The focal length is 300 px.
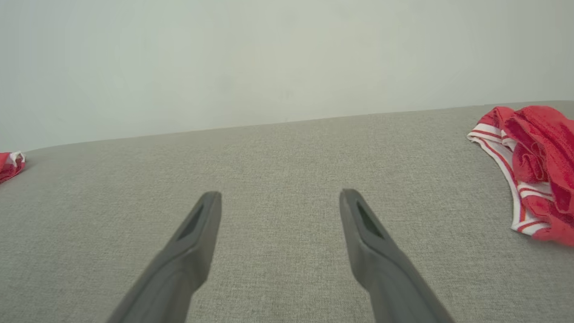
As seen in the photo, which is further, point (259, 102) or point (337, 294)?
point (259, 102)

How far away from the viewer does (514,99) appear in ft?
1.792

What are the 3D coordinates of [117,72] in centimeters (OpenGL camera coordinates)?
(-36.1, 19.0, -65.2)

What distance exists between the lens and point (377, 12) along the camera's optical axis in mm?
528

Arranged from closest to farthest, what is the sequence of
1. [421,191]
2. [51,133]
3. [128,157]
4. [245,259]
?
[245,259] < [421,191] < [128,157] < [51,133]

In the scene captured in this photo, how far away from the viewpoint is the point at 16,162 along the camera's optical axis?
455 mm

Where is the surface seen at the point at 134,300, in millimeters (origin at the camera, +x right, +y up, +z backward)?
(-35, -32, -65)

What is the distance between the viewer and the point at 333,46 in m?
0.565

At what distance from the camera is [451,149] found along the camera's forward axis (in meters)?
0.313

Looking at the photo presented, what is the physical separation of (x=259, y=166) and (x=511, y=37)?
1.622 feet

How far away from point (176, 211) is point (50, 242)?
0.128 meters

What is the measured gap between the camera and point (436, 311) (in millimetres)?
61

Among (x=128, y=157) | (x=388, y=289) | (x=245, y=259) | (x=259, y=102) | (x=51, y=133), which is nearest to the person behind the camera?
(x=388, y=289)

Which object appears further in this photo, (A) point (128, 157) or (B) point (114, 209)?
(A) point (128, 157)

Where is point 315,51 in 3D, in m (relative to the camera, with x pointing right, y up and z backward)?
(0.054, 0.204, -0.574)

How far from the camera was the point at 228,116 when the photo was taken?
2.161 feet

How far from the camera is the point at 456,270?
18.7 centimetres

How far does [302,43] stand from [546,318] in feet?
1.744

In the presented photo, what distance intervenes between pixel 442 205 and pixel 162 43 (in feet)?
1.941

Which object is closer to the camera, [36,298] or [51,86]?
[36,298]

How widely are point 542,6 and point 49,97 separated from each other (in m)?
1.003

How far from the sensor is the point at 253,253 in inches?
9.06

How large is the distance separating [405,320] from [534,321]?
157 millimetres
